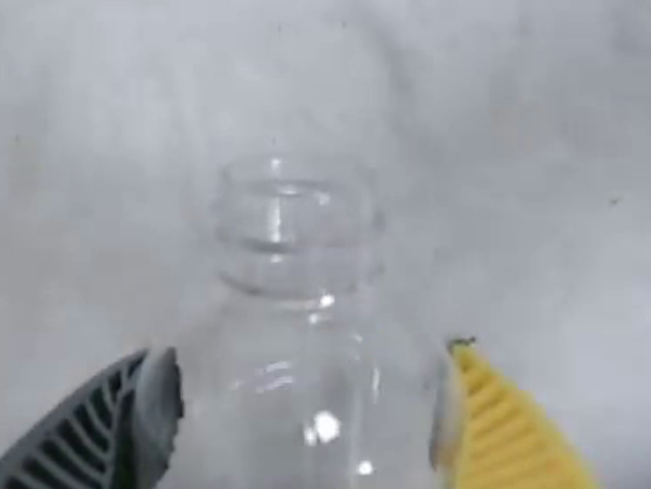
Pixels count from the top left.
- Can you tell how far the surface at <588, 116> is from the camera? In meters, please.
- about 0.168 m
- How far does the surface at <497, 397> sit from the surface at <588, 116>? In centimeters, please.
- about 7.6 cm
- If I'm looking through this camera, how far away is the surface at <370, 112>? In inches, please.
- about 6.5 in
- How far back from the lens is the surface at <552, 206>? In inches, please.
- about 6.8 in
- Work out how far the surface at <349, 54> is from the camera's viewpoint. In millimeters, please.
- about 161 mm
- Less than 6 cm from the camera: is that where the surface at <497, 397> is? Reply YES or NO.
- NO
